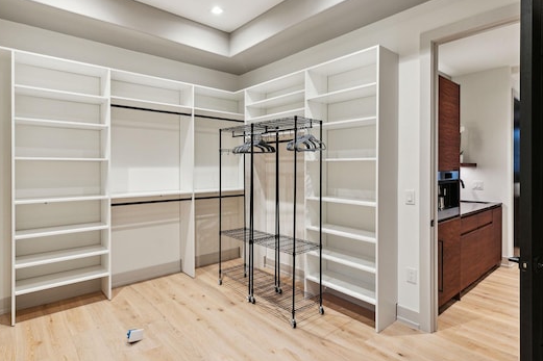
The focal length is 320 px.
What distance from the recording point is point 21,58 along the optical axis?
8.49 ft

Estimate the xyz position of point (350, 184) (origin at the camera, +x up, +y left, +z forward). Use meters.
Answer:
(-0.04, -0.76, 3.12)

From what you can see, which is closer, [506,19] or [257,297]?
[506,19]

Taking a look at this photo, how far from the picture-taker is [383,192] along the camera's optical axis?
2.61m

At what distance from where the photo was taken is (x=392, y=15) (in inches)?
109

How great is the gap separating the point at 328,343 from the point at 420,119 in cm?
189

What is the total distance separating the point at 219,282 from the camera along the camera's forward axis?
354cm

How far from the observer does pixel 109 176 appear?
9.64 feet

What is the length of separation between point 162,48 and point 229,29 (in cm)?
81

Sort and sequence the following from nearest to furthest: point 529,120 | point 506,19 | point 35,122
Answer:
point 529,120, point 506,19, point 35,122

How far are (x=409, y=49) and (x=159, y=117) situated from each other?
8.69ft

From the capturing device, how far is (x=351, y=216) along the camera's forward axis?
124 inches

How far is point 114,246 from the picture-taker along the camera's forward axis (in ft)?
11.0

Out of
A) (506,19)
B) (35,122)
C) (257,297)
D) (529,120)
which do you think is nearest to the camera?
(529,120)

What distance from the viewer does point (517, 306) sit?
319cm

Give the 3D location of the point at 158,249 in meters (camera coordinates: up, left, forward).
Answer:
(-0.81, 1.34, 3.71)

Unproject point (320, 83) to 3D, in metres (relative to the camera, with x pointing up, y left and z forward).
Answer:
(0.97, -0.48, 3.17)

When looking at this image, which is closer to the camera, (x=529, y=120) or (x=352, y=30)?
(x=529, y=120)

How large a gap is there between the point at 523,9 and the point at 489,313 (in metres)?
2.69

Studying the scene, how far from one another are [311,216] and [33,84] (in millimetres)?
2919

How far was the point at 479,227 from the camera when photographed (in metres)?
3.72

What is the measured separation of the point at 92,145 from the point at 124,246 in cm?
115

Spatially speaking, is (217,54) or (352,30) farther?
(217,54)
